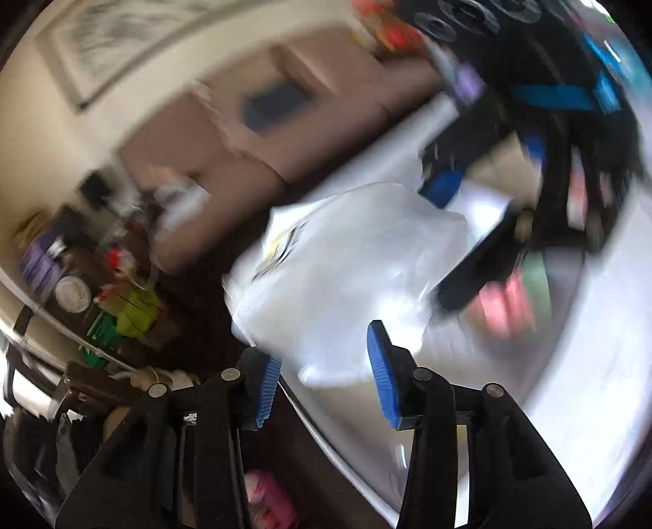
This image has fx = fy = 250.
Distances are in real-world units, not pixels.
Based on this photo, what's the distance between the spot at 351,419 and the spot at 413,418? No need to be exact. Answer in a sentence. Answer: A string stretched from the spot at 351,419 to the spot at 413,418 would measure 9 inches.
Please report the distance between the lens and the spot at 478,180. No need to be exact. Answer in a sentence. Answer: The spot at 478,180 is at a depth of 16 inches.
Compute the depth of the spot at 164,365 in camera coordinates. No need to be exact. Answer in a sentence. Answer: The spot at 164,365 has a depth from the camera of 39 inches.
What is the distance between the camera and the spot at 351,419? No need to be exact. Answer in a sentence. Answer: The spot at 351,419 sits 10 inches from the camera.
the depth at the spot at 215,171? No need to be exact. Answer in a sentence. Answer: From where the picture was taken, the spot at 215,171 is about 44 inches away.
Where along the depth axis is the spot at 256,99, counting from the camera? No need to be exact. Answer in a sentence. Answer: From the viewpoint of this photo, the spot at 256,99 is 42 inches away.
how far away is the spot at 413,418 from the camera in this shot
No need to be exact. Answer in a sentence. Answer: Seen from the camera, the spot at 413,418 lies at a depth of 3 inches.
